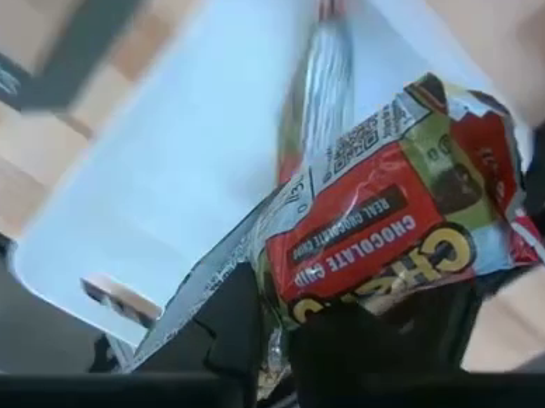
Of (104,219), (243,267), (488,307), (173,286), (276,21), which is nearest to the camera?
(243,267)

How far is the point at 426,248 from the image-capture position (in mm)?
74

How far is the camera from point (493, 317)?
364 mm

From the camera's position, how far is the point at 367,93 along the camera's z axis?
0.793 ft

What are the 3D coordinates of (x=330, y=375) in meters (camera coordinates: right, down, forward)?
(0.008, 0.025, 0.069)

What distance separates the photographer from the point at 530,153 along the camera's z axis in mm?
267

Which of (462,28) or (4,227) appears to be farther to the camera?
(4,227)

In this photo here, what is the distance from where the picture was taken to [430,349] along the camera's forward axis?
0.239 m

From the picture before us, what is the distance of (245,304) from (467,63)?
21.5 centimetres

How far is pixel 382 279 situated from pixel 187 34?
0.183 m

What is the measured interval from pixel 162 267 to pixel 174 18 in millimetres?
140

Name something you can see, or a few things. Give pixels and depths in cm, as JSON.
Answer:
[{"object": "white tray", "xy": [181, 199], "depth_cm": 27.0}, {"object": "red granola bar", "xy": [391, 250], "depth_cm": 7.5}, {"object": "wrapper", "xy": [315, 296], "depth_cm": 8.4}]

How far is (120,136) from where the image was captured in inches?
9.74

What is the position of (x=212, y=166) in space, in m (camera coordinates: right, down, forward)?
(-0.035, -0.022, 0.261)

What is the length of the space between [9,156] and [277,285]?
232mm

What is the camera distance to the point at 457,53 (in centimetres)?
24.2

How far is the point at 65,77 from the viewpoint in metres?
0.230

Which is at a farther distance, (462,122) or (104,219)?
(104,219)
